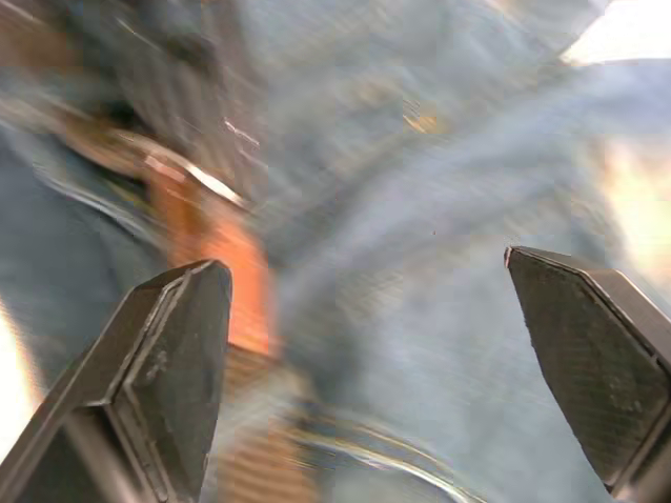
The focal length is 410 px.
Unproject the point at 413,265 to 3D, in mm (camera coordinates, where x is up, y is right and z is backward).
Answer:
(-7, 39, -207)

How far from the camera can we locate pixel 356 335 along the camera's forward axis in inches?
7.41

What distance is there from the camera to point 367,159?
0.216 metres

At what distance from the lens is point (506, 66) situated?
0.877ft

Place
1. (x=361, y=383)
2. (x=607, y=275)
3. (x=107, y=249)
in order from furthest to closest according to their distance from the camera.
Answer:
1. (x=361, y=383)
2. (x=107, y=249)
3. (x=607, y=275)

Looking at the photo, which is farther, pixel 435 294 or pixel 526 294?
pixel 435 294

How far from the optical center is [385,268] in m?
0.203

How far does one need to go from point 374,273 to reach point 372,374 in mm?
47

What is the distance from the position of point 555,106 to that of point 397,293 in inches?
6.73

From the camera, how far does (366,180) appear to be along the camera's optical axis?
213 mm

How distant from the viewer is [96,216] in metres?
0.134

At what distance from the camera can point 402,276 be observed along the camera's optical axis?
20.3 centimetres

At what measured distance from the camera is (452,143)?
215 millimetres

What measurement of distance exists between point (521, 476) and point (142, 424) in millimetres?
180

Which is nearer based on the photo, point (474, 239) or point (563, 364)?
point (563, 364)

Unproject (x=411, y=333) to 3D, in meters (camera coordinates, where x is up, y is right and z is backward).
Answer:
(-0.038, 0.036, -0.194)

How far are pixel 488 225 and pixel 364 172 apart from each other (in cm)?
6.9

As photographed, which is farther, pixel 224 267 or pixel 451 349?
pixel 451 349

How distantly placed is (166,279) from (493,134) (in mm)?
213

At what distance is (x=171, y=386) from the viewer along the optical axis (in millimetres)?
60

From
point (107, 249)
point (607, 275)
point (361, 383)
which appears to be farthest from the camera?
point (361, 383)

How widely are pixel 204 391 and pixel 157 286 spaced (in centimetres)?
2.1

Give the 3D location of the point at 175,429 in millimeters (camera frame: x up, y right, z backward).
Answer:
(-26, -24, -61)
